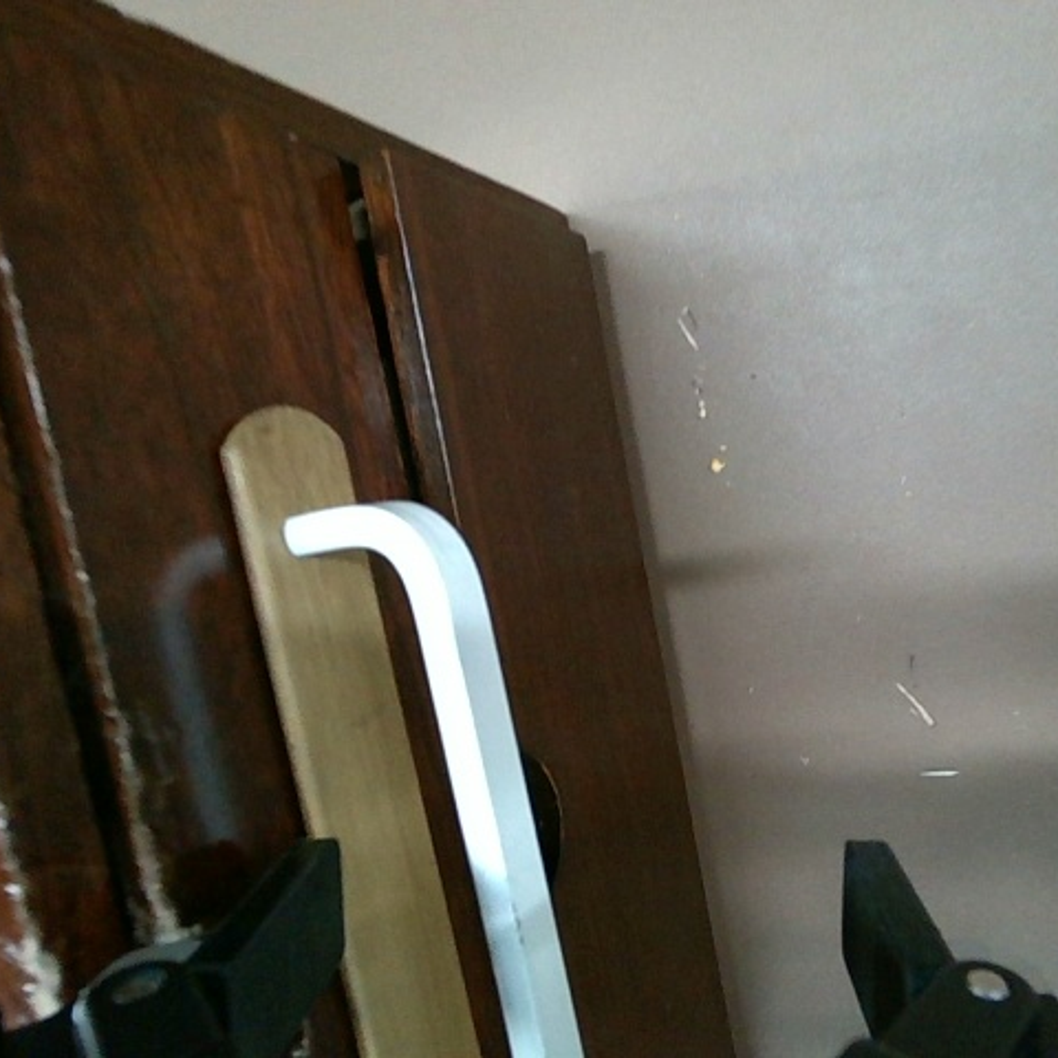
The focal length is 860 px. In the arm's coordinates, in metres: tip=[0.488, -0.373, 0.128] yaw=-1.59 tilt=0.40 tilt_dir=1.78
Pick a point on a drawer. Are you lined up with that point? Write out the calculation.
Drawer: at (587, 618)
Spot straight below the gripper: (770, 654)
Gap right in the image ≈ -0.040 m
Gap up in the image ≈ 0.024 m
Image right, in the arm's axes = (cos(yaw), sin(yaw)) = (cos(-1.59), sin(-1.59)) = (-0.019, -1.000)
Image up, in the arm's axes = (-sin(yaw), cos(yaw)) = (1.000, -0.019)
Move = gap right * image right + gap up * image up = -0.040 * (-0.019, -1.000) + 0.024 * (1.000, -0.019) = (0.025, 0.040) m
Goal = tip + move = (0.488, -0.373) + (0.025, 0.040) = (0.513, -0.333) m
Length of the move = sqrt(0.025^2 + 0.040^2) = 0.047 m
Lined up (within 0.02 m)? 0.047 >= 0.02, so no
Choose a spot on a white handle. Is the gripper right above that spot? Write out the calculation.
White handle: at (461, 726)
Spot straight below the gripper: (770, 654)
Gap right in the image ≈ -0.017 m
Gap up in the image ≈ 0.033 m, after correcting for the viewing angle (in raw pixels, the point is below the landing spot)
Image right, in the arm's axes = (cos(yaw), sin(yaw)) = (cos(-1.59), sin(-1.59)) = (-0.019, -1.000)
Image up, in the arm's axes = (-sin(yaw), cos(yaw)) = (1.000, -0.019)
Move = gap right * image right + gap up * image up = -0.017 * (-0.019, -1.000) + 0.033 * (1.000, -0.019) = (0.033, 0.016) m
Goal = tip + move = (0.488, -0.373) + (0.033, 0.016) = (0.521, -0.357) m
Length of the move = sqrt(0.033^2 + 0.016^2) = 0.037 m
Lined up (within 0.02 m)? 0.037 >= 0.02, so no
